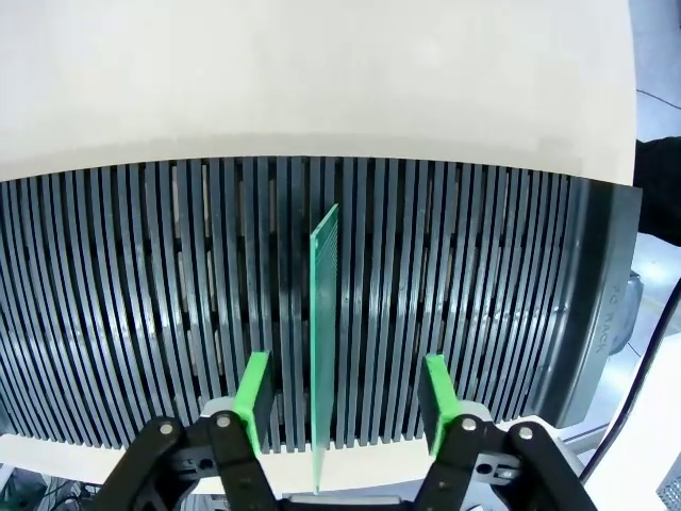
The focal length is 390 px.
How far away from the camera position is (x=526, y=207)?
201mm

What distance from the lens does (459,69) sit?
0.634ft

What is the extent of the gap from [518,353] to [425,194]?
12.7cm

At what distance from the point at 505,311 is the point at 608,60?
0.676 feet

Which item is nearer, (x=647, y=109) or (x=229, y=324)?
(x=229, y=324)

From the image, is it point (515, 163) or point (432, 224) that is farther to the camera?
point (515, 163)

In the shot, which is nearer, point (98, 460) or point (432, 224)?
point (432, 224)

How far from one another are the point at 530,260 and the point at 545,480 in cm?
16.1

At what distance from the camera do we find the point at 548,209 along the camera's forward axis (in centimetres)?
20.4

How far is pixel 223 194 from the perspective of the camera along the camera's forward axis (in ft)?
0.576

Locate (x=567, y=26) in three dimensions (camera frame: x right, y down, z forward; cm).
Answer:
(15.7, -16.5, 19.2)

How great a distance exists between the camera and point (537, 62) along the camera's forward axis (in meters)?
0.198

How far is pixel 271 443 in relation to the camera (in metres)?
0.222

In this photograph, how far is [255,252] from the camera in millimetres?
186

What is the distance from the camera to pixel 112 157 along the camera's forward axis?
177 mm

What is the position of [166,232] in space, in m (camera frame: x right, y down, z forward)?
(-0.084, -0.016, 0.172)

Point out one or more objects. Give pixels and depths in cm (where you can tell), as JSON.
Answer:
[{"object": "slotted rack", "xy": [479, 299], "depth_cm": 21.0}, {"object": "BCB", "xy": [321, 320]}]

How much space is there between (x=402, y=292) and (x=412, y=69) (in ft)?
0.404
